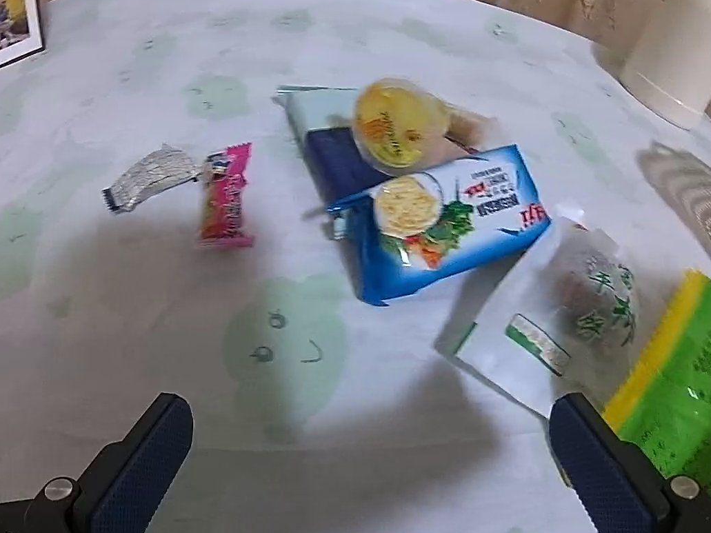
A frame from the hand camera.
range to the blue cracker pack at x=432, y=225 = 16.2 cm
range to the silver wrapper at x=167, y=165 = 18.5 cm
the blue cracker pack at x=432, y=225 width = 4.2 cm
